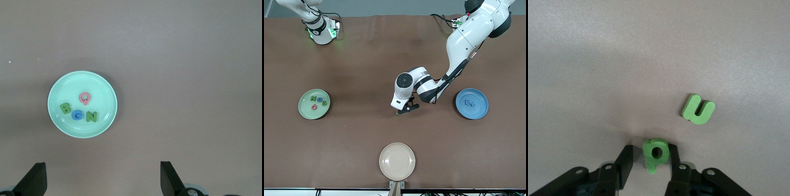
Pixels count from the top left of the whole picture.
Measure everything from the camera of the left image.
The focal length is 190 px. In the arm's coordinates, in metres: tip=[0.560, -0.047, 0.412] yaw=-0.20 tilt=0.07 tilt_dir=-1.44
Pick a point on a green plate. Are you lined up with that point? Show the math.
Green plate: pixel (66, 92)
Where the gripper would land: (107, 90)
Error right in the picture ~ -0.121 m
Error up in the picture ~ -0.006 m
Picture right, in the arm's axes = (cos(yaw), sin(yaw)) = (cos(-0.20), sin(-0.20)) = (0.980, -0.199)
Picture up, in the arm's axes = (-sin(yaw), cos(yaw)) = (0.199, 0.980)
Move = error right * picture right + error up * picture up = -0.121 * (0.980, -0.199) + (-0.006) * (0.199, 0.980) = (-0.120, 0.018) m
Target = tip + move = (0.560, -0.047) + (-0.120, 0.018) = (0.440, -0.029) m
Distance to move = sqrt((-0.120)**2 + 0.018**2) = 0.121 m
Lined up (within 0.02 m)? 0.121 >= 0.02, so no
